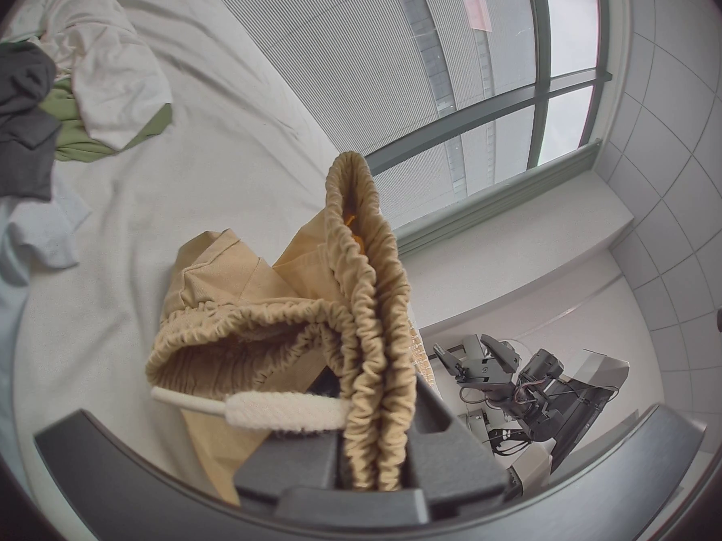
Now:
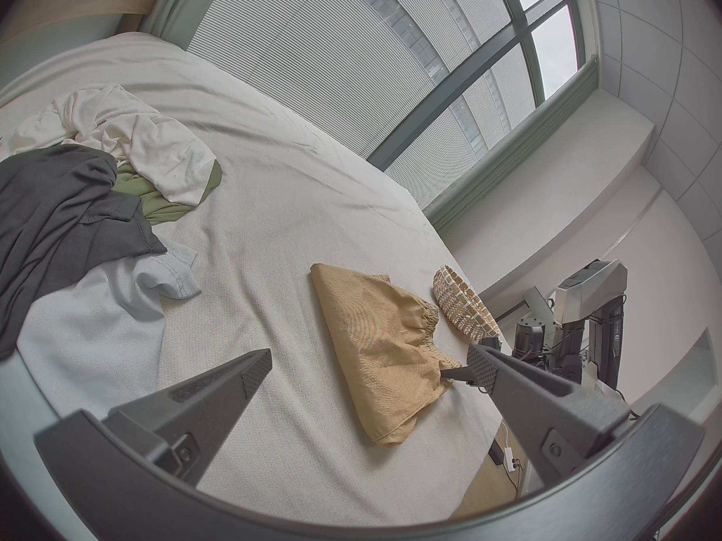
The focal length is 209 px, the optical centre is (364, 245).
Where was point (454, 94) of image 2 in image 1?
[452, 132]
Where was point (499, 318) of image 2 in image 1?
[433, 356]
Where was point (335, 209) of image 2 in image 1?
[291, 205]
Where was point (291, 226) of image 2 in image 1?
[226, 211]
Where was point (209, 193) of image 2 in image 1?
[142, 140]
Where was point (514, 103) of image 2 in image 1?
[505, 159]
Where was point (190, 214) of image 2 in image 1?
[107, 159]
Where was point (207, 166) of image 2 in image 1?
[152, 108]
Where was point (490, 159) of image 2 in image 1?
[467, 205]
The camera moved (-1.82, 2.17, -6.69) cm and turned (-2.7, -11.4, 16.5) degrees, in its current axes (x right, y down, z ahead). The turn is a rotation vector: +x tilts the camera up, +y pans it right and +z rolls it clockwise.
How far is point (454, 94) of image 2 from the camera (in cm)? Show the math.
In image 1: (452, 132)
Lens distortion: too large to triangulate
Depth by eye ≈ 112.8 cm
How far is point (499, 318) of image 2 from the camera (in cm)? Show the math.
In image 1: (433, 356)
Lens distortion: too large to triangulate
Depth by eye ≈ 210.0 cm
